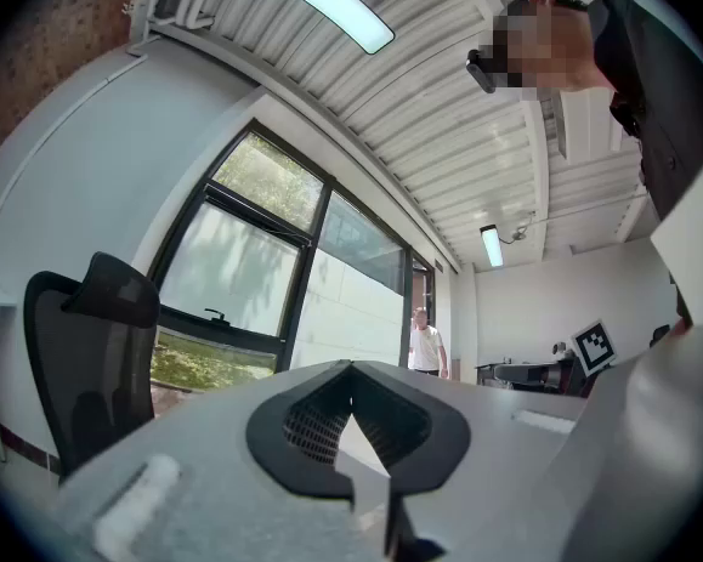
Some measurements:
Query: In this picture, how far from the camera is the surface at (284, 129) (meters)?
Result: 1.283 m
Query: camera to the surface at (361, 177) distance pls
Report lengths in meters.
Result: 1.732 m
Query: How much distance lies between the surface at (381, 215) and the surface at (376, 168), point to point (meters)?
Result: 0.648 m
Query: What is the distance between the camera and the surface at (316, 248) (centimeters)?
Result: 147.3 cm
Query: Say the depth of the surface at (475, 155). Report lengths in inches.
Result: 58.0 in
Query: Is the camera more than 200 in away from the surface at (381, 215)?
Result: no
